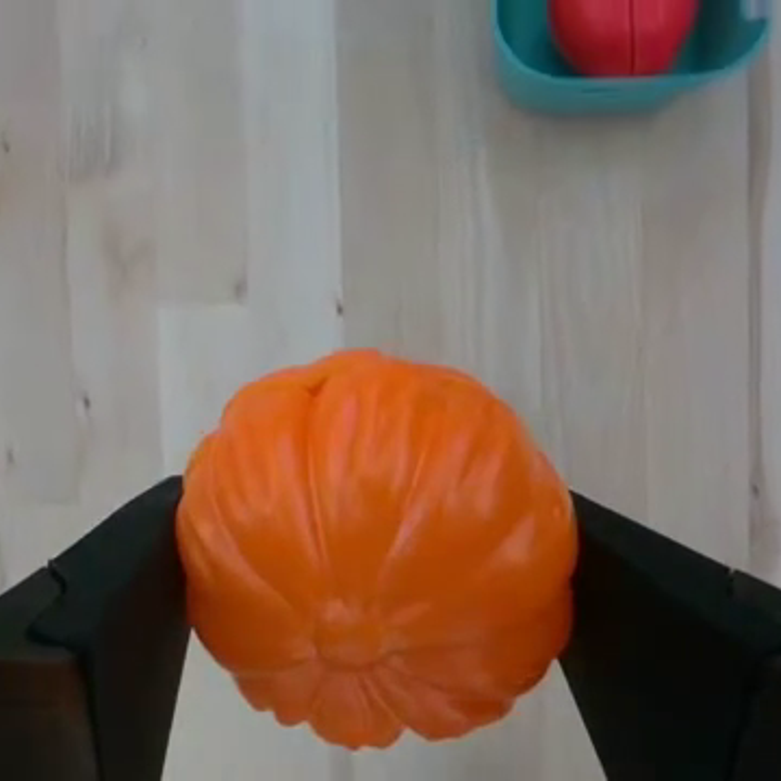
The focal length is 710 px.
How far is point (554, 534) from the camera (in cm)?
7.9
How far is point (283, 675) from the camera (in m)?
0.078
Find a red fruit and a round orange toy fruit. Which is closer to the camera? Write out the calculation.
Red fruit: at (619, 35), depth ~ 27.8 cm
Round orange toy fruit: at (378, 532), depth ~ 7.3 cm
Compare the depths: 7.3 < 27.8
Closer to the camera: round orange toy fruit
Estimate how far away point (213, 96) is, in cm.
34.3
